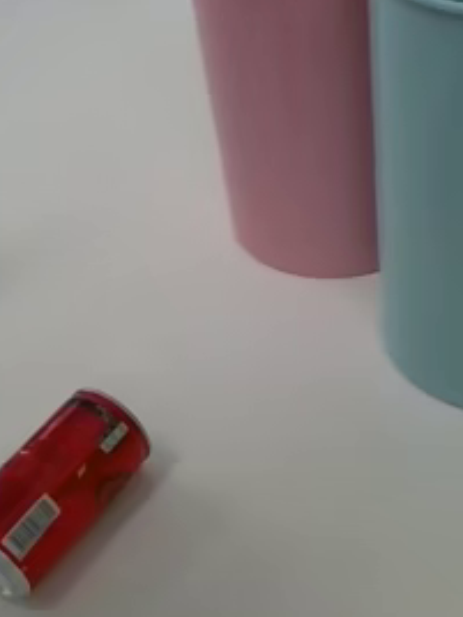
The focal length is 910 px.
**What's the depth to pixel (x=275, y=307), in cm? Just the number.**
59.6

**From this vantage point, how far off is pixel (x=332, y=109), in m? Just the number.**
0.535

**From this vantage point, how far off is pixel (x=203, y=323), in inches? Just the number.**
23.3

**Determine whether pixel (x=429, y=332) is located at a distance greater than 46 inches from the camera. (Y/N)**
N

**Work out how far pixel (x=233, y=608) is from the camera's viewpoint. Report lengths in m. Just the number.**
0.420

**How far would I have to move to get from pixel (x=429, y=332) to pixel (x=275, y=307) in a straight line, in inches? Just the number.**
5.3

